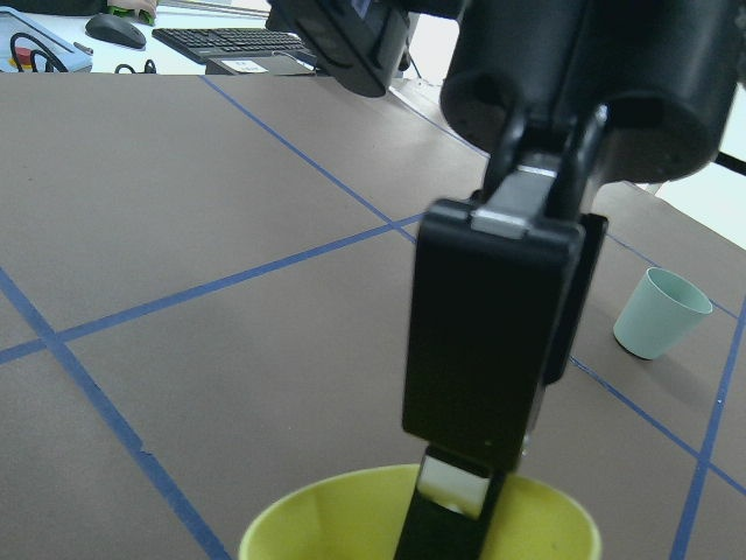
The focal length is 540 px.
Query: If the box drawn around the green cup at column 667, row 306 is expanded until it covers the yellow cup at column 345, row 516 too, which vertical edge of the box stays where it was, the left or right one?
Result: right
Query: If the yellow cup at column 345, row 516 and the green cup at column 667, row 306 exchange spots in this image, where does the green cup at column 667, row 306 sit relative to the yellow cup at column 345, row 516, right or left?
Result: left
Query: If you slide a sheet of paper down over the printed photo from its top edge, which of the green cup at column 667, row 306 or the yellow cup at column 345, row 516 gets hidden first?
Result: the green cup
